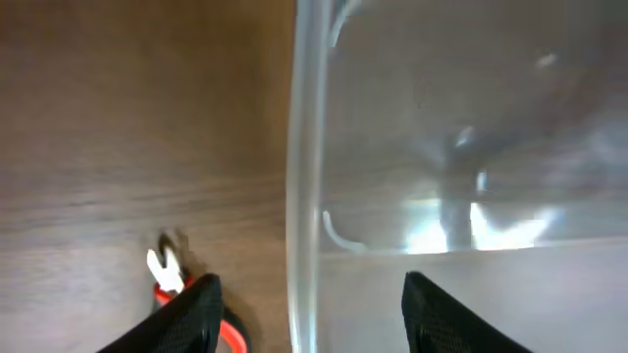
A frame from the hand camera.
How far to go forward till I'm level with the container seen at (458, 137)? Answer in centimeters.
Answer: 10.3
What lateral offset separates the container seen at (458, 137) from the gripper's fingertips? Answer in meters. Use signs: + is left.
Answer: -0.083
